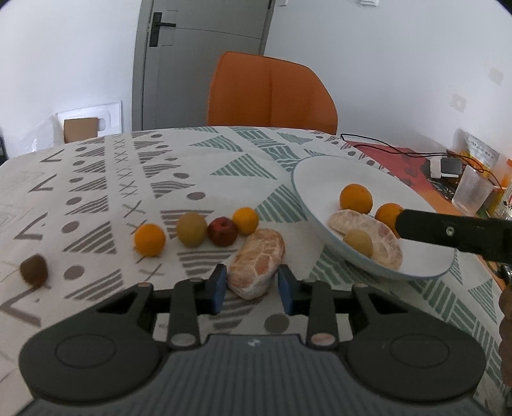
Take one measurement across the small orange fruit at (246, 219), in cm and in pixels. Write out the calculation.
Actual span: about 2.0 cm
Opposite edges: (236, 226), (257, 213)
Apparent span = sqrt((257 - 236)^2 + (226 - 213)^2) = 25 px
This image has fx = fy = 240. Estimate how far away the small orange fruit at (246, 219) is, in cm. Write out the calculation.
Distance = focal length * actual span / apparent span = 240 * 2.0 / 25 = 19.2 cm
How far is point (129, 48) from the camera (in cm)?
101.4
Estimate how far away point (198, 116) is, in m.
1.519
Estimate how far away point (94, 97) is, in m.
1.085
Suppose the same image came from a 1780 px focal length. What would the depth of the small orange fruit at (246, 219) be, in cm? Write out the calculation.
Distance = focal length * actual span / apparent span = 1780 * 2.0 / 25 = 142.4 cm
